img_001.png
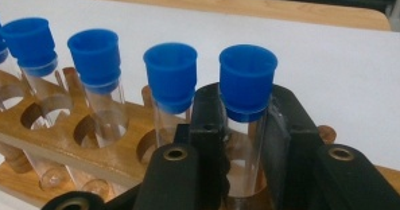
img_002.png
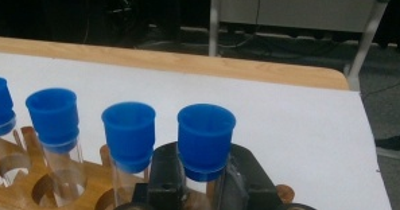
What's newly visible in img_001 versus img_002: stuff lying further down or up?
down

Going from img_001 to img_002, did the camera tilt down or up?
up

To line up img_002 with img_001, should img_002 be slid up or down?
up

